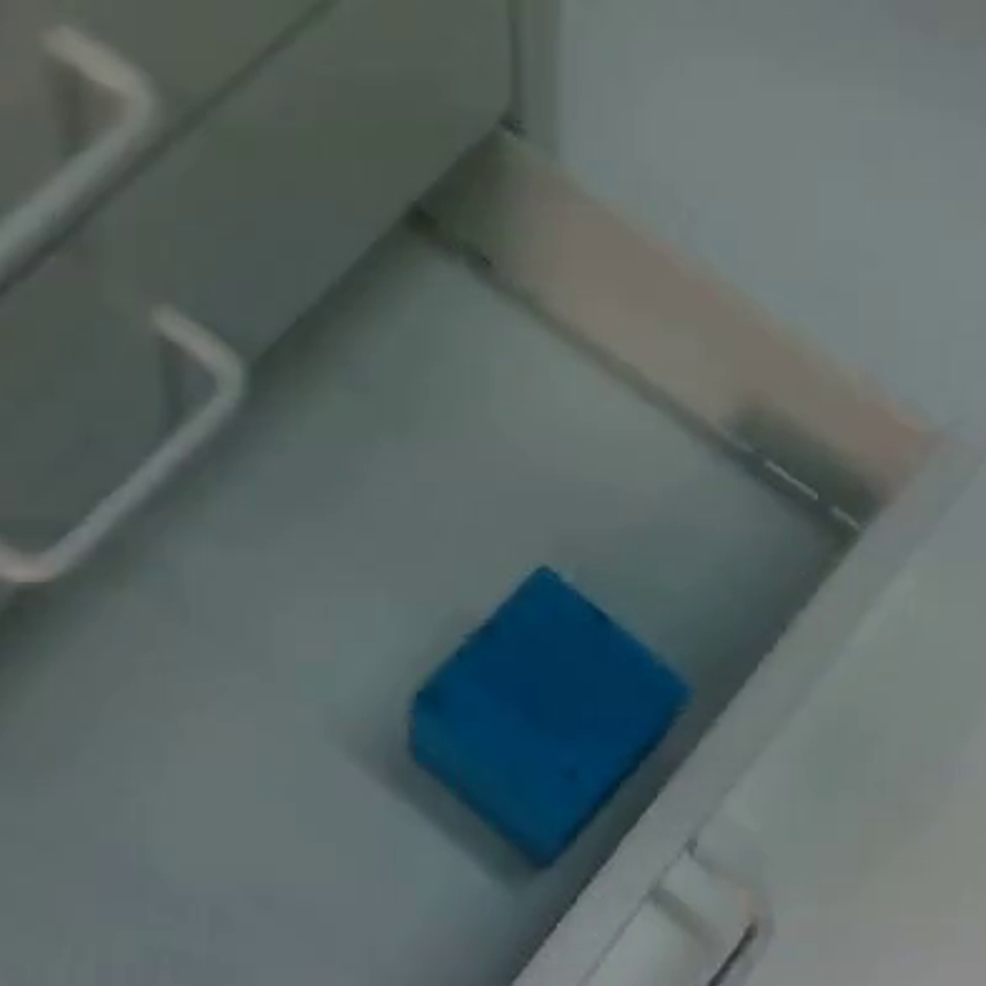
Picture the camera frozen in place: which way must the drawer handle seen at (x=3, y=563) move to reach the horizontal centre of the image? Format: JSON
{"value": "right"}
Is the measured width of the small blue cube block seen at (x=550, y=703) above 5 inches? Format: JSON
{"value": false}
To get the small blue cube block seen at (x=550, y=703) over to the drawer handle, would it have to go right or left in the image? Format: JSON
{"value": "left"}
